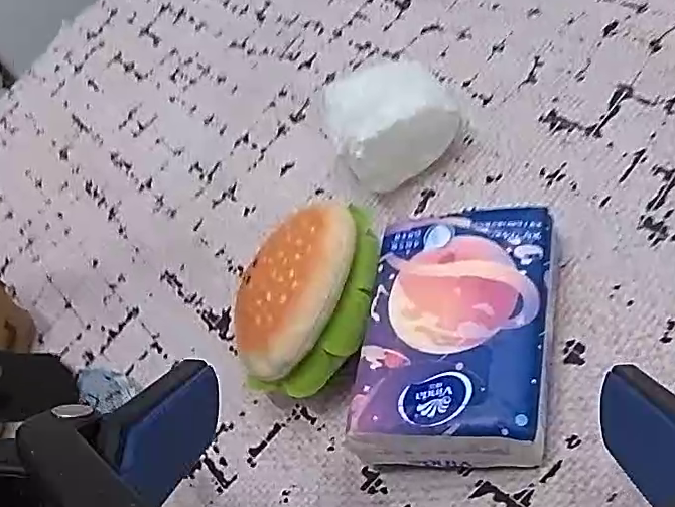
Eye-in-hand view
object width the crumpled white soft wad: 1.7in
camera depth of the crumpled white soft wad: 9.8in
